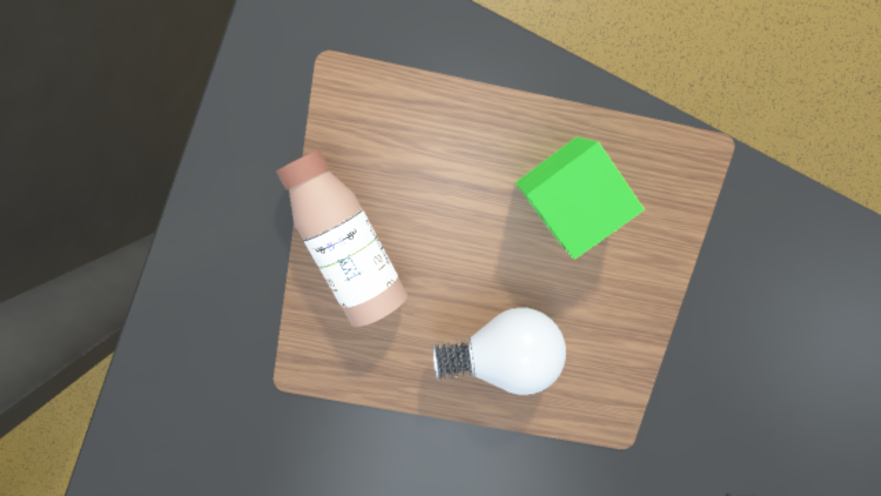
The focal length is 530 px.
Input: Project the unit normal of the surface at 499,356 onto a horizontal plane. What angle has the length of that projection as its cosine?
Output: 51 degrees
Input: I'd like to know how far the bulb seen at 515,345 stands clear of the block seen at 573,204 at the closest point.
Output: 4.6 cm
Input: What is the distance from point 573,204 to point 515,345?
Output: 9.4 cm
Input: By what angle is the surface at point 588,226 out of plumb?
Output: 90 degrees
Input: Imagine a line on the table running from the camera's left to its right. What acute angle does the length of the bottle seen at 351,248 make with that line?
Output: 64 degrees
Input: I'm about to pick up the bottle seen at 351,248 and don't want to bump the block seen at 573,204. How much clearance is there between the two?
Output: 9.6 cm
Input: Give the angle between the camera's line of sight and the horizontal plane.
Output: 75 degrees
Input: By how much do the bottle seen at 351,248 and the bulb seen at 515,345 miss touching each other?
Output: 3.7 cm
